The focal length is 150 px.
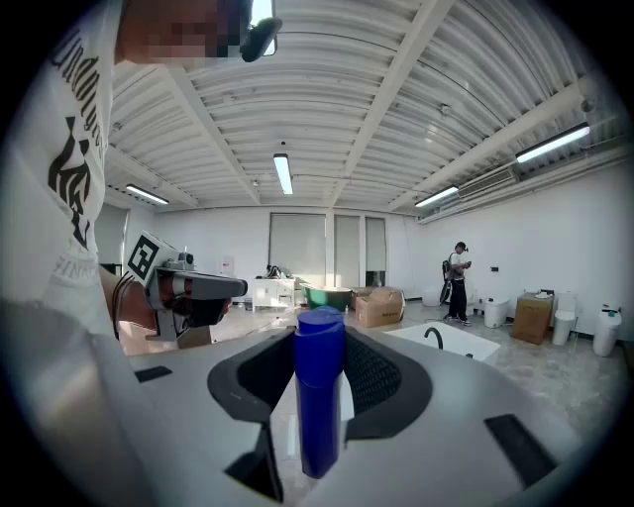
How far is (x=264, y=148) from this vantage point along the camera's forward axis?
1930mm

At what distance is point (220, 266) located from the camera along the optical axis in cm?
342.1

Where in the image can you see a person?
(458, 282)

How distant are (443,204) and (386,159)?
2.61m

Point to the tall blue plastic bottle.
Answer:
(319,396)

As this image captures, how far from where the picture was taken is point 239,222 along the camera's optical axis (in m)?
3.79

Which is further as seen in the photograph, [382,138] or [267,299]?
[267,299]

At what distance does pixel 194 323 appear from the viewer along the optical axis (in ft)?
0.61

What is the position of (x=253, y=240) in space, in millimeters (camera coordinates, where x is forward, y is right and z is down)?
(3831, -1778, -375)

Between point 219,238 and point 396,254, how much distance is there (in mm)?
5231

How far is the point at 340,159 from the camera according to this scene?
229.5cm

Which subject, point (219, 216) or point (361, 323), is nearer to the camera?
point (361, 323)

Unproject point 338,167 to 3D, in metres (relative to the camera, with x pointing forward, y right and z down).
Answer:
(2.521, 0.356, -1.591)

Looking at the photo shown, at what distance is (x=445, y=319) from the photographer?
2.47 meters

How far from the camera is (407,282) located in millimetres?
4296

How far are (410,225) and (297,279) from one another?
396.0 cm

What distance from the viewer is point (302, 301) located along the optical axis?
12.712ft

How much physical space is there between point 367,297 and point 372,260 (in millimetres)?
1575

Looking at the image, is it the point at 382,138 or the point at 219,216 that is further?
the point at 219,216
